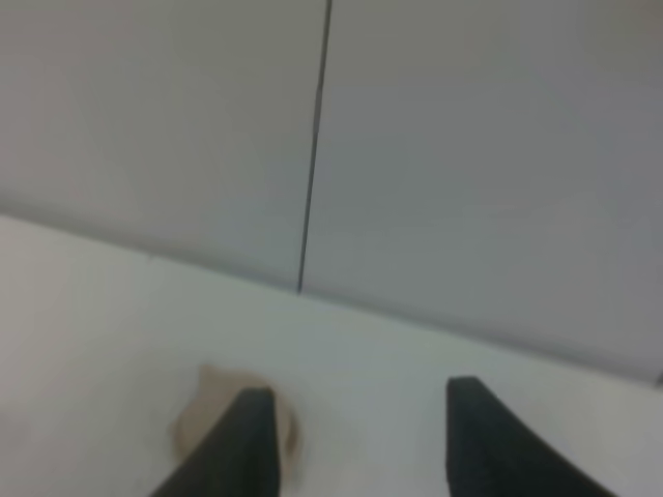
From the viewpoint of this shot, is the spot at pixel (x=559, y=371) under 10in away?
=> no
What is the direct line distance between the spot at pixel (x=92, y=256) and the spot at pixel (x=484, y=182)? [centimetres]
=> 44.5cm
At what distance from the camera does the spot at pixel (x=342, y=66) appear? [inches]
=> 20.4in
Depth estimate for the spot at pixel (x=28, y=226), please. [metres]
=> 0.751m
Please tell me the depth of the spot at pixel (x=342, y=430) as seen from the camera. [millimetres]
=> 580mm
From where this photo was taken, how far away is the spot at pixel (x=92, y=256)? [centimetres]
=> 72.4cm
